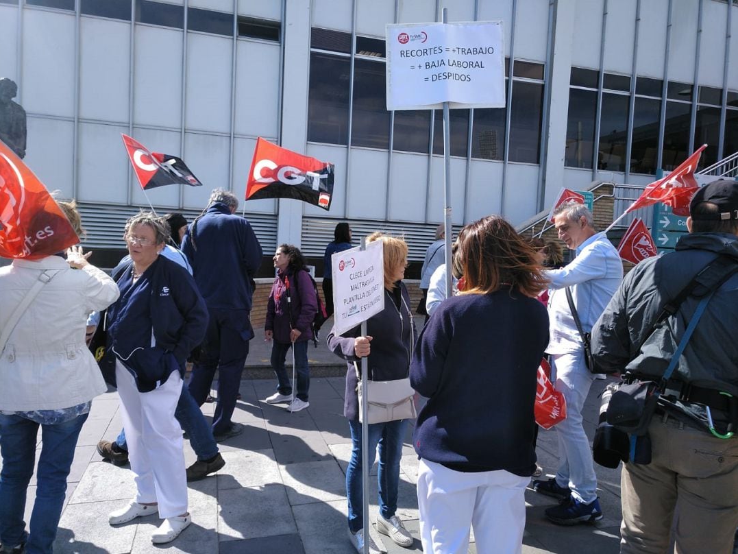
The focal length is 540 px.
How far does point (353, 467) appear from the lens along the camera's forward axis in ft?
10.2

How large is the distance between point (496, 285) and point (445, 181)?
1.04 meters

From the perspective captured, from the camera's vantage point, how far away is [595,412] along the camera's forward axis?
19.6 feet

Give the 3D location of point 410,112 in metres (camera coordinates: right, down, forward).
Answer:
(0.97, -3.90, 12.71)

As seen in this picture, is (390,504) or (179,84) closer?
(390,504)

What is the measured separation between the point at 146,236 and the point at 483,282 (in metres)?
2.10

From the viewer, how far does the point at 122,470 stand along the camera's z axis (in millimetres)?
4155

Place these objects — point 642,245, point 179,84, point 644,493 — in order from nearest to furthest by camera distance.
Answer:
point 644,493 < point 642,245 < point 179,84

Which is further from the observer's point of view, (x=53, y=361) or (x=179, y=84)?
(x=179, y=84)

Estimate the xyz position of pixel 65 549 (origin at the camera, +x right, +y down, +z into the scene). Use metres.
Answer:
(-1.76, 1.58, 3.11)

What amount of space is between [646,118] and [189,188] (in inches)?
468

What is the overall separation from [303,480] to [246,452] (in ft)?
2.43

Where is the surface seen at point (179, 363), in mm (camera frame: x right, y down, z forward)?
(-1205, 552, 3423)

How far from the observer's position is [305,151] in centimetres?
1179

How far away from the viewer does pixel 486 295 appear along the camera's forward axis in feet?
7.17

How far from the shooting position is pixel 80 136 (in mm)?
10715

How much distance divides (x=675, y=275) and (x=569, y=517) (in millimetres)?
1997

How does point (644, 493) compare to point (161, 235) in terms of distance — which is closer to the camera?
point (644, 493)

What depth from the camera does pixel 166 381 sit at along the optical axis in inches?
131

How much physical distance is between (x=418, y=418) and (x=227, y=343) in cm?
277

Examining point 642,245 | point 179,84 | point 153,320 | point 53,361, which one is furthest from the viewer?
point 179,84

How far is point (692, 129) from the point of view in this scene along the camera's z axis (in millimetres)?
14687

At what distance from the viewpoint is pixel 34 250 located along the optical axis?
105 inches
